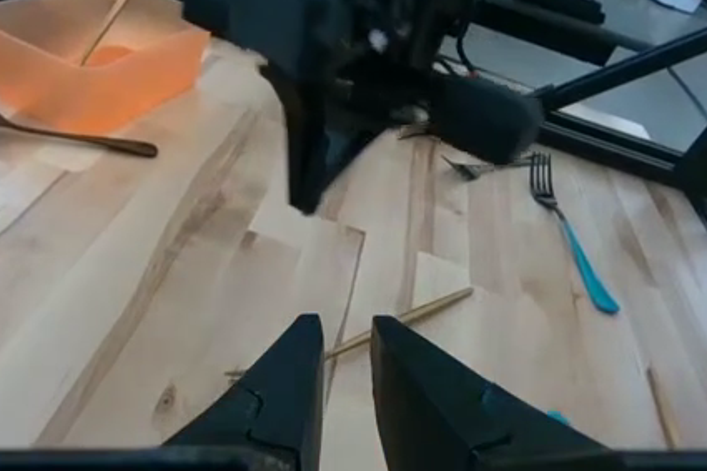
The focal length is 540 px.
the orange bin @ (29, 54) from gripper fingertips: 40.0 cm
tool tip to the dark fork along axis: 34.2 cm
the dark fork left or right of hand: Left
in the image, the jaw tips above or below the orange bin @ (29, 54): Below
